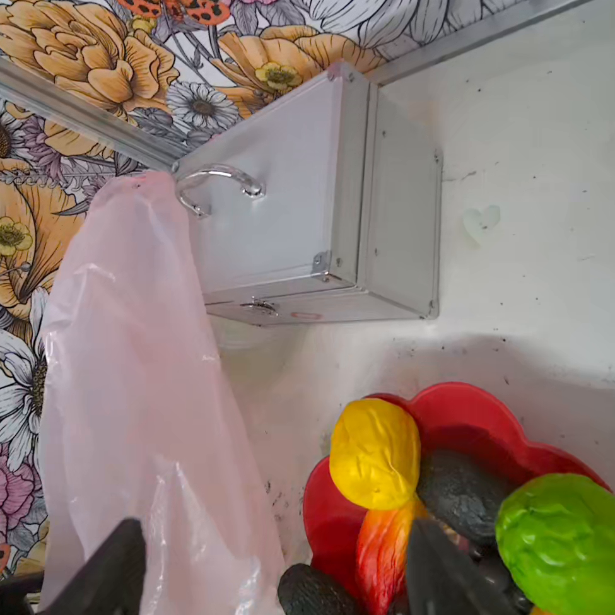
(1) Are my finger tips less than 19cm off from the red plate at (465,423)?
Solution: no
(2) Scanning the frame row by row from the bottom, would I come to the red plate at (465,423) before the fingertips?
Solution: no
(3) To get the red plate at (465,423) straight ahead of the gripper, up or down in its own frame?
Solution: down
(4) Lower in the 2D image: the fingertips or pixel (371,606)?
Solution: pixel (371,606)
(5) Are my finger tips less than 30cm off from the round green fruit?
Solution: yes
